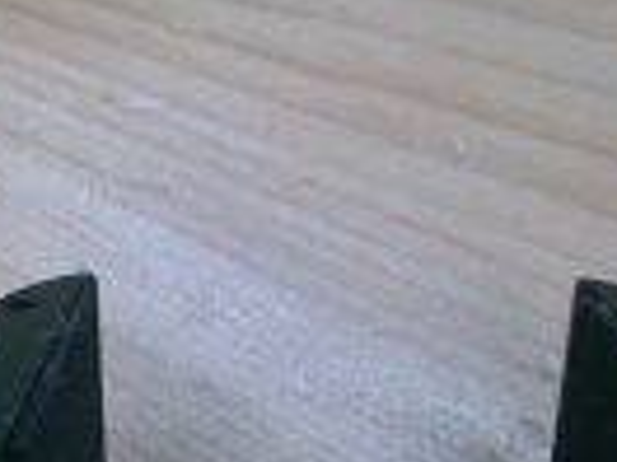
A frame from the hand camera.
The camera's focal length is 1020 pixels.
> distance from camera to point (413, 203)? Give it in inches.
5.3 in.
> distance from camera to point (511, 193)? Give it in inches.
5.4 in.
> distance from camera to point (25, 399)? Give it in inches.
2.9 in.
